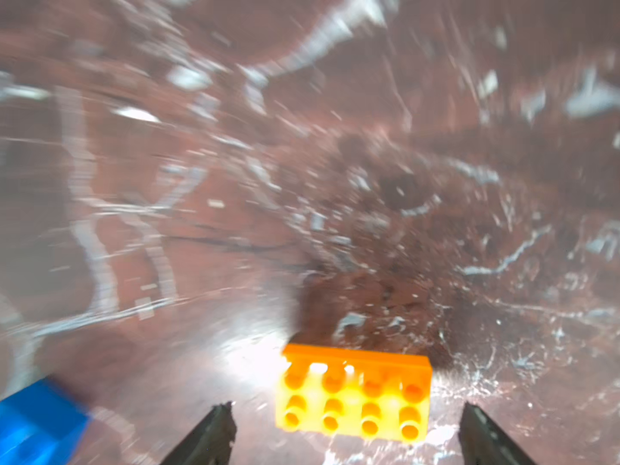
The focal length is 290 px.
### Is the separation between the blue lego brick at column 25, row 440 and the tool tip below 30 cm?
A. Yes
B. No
A. Yes

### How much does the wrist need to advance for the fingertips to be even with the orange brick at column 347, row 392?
1.7 cm

